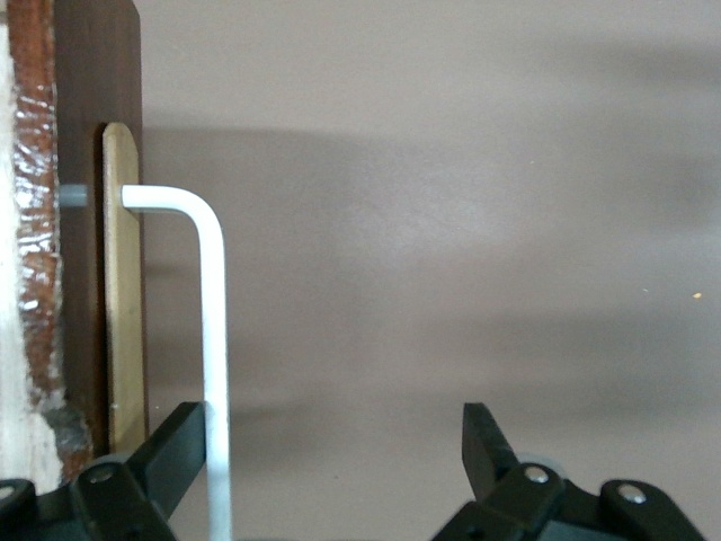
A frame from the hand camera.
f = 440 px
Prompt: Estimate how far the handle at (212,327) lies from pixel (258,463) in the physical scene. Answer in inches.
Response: approx. 7.4 inches

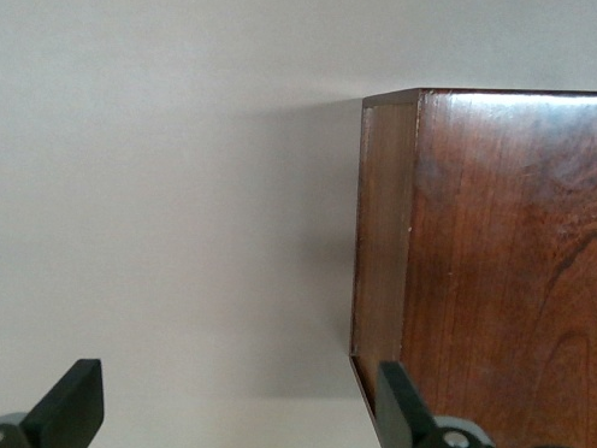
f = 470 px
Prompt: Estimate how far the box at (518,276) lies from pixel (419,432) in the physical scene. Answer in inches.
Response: approx. 13.1 inches

